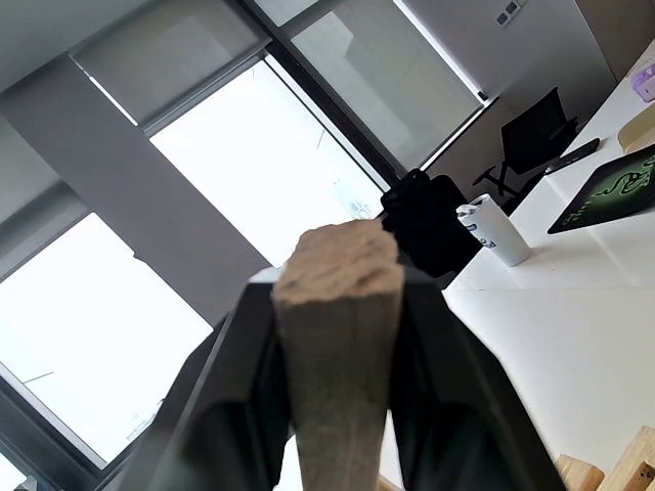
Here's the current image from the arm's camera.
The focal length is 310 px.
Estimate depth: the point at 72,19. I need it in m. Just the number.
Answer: 1.51
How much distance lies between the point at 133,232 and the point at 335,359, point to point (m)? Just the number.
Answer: 1.93
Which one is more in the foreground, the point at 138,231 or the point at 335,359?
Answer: point at 335,359
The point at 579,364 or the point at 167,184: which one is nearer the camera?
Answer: point at 579,364
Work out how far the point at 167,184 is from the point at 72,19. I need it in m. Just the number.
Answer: 0.89
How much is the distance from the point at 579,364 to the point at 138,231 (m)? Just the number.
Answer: 1.88
